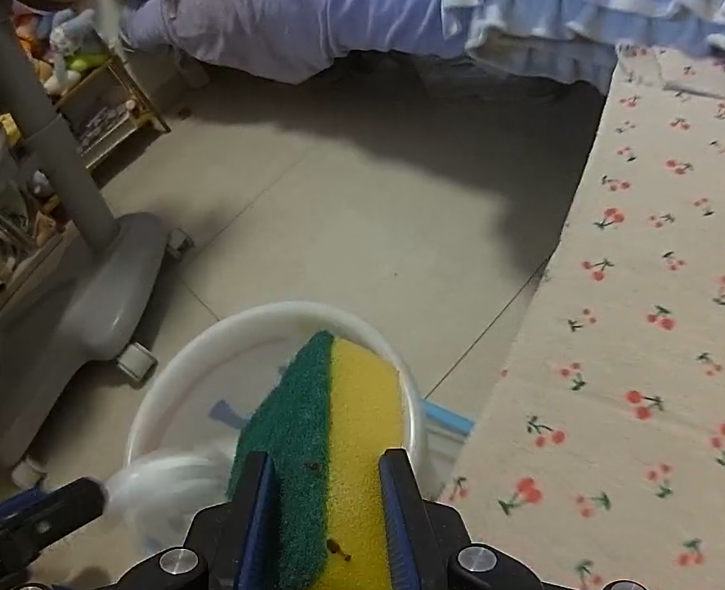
Of the spot at (386, 484) and the spot at (290, 162), which has the smaller depth?
=> spot at (386, 484)
Report the depth value at the spot at (171, 569). [centimeters] Digits only.
=> 6.9
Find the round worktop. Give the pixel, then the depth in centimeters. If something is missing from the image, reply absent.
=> absent
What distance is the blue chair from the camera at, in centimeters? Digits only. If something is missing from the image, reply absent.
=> absent
